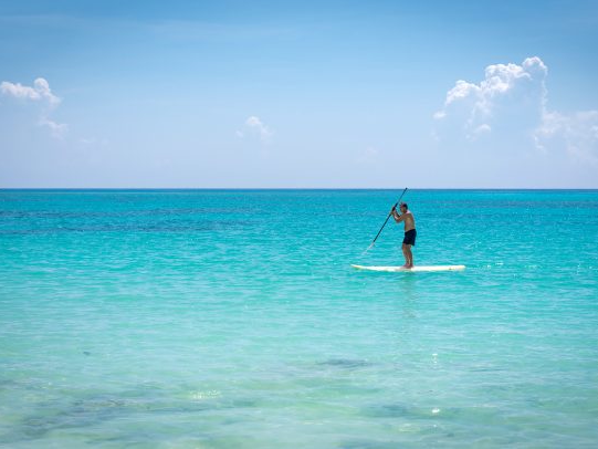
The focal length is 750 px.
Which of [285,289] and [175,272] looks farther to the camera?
[175,272]

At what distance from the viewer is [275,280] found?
2283 cm

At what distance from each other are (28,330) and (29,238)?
103ft

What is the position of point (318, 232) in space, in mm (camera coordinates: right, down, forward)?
(1419, 593, 53214)

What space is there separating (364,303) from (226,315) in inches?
148

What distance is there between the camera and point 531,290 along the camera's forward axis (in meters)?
20.4

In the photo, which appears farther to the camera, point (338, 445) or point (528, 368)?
point (528, 368)

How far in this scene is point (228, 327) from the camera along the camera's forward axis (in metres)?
14.6

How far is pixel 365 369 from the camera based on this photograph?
36.4 feet

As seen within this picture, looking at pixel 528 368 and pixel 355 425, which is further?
pixel 528 368

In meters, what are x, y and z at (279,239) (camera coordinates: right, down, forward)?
(-1.18, 0.89, 44.29)

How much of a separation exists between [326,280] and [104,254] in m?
13.4

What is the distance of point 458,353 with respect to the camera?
12201 millimetres

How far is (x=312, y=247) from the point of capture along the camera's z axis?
124ft

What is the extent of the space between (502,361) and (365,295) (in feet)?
26.3

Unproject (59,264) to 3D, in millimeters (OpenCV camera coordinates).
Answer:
(-8899, 1498, 27721)

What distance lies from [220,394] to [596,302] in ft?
38.2

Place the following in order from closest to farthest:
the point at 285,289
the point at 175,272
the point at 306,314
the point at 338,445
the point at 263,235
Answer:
the point at 338,445
the point at 306,314
the point at 285,289
the point at 175,272
the point at 263,235

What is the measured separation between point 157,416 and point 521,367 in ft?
18.3

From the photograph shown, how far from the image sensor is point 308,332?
1416 cm

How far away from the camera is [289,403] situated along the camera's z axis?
9.37 meters

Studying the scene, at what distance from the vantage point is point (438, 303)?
18.1m

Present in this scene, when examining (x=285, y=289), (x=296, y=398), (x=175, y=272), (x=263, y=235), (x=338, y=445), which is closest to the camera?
(x=338, y=445)
